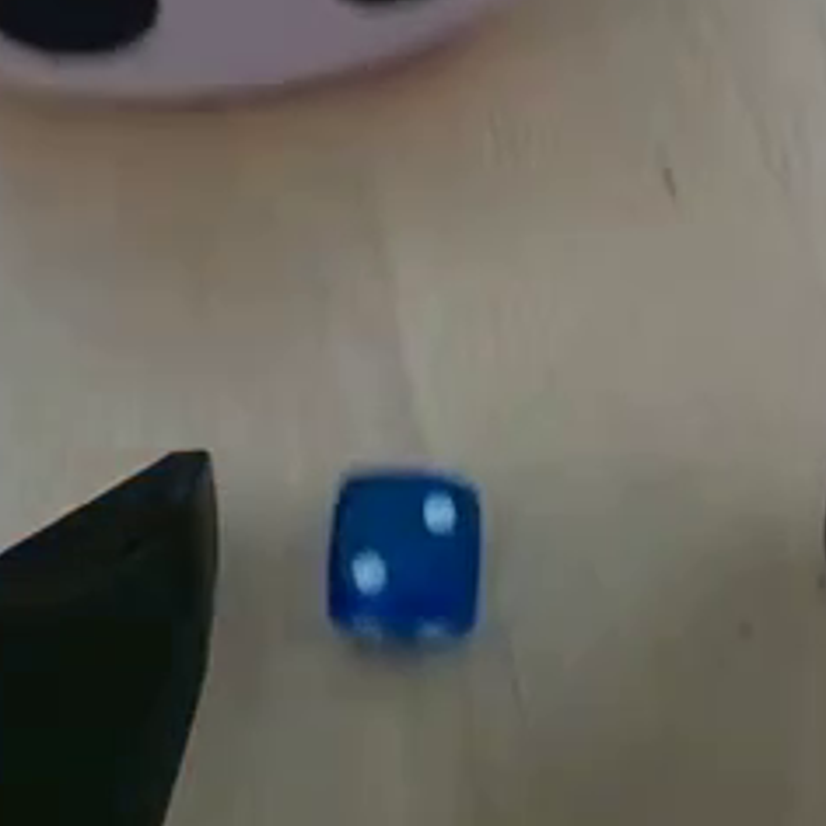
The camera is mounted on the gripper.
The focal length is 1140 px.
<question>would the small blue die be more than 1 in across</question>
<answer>No</answer>
